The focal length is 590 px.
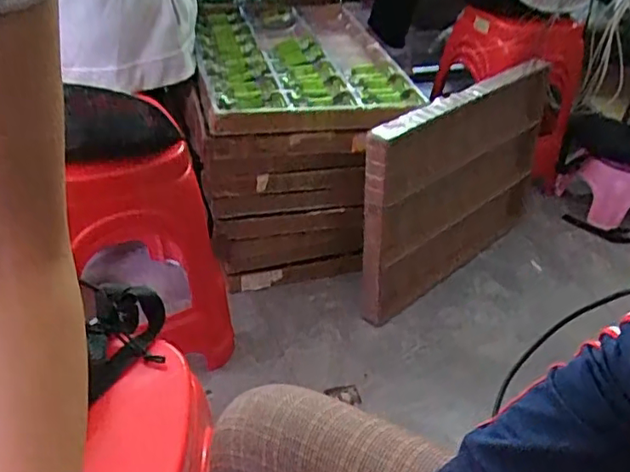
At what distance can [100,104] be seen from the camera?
951 millimetres

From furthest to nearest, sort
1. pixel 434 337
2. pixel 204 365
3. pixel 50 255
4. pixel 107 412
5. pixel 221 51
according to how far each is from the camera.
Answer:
pixel 221 51 → pixel 434 337 → pixel 204 365 → pixel 107 412 → pixel 50 255

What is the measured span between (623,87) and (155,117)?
1.58m

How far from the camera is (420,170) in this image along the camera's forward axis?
4.108 ft

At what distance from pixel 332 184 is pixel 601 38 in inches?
44.05

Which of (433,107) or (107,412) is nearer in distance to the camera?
(107,412)

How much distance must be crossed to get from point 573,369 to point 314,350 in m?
0.91

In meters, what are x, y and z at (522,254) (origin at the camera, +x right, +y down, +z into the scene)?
(0.608, 0.054, 1.733)

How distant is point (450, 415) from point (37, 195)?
3.327ft

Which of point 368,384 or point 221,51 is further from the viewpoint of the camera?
point 221,51

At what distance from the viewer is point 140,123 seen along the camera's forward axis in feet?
3.28

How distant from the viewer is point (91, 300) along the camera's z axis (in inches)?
24.93

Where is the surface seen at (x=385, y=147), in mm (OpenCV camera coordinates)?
(136, -171, 1140)

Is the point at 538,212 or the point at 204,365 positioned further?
the point at 538,212

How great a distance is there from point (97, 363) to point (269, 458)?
0.22 metres

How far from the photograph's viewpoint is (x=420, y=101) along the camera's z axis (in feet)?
4.22

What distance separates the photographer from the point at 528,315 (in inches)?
56.97

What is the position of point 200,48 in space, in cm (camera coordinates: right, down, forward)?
(-29.9, -48.9, 154.2)

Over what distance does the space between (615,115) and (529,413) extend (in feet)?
5.77

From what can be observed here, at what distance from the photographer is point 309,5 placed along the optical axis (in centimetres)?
189.4

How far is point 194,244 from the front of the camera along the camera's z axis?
117.6 centimetres

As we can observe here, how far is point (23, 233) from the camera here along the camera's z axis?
32.1 centimetres

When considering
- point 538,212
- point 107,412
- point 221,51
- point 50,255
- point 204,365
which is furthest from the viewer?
point 538,212
